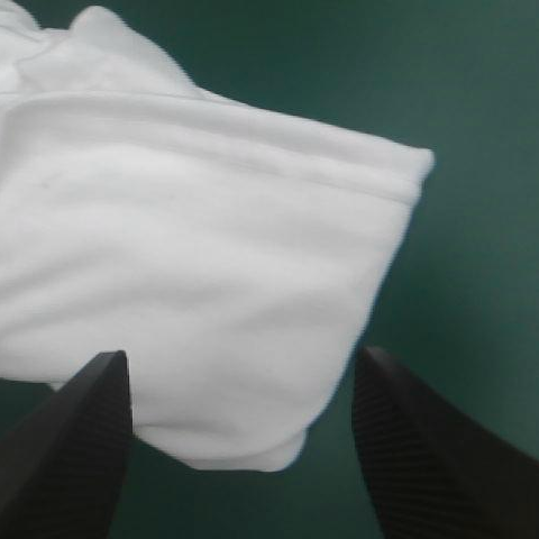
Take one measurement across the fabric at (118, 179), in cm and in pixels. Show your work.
Physical size ≈ 14.6 cm
Edge pixels: (41, 381), (166, 55)
Apparent size = √((166 - 41)² + (381 - 55)²) = 349 px
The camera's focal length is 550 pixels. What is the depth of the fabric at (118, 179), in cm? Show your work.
Depth = focal length × physical size / apparent size = 550 × 14.6 / 349 = 23.0 cm
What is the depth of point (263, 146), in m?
0.216
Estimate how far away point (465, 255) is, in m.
0.201
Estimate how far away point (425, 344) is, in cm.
20.5
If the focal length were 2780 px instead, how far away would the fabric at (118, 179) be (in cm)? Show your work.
Depth = focal length × physical size / apparent size = 2780 × 14.6 / 349 = 116.3 cm
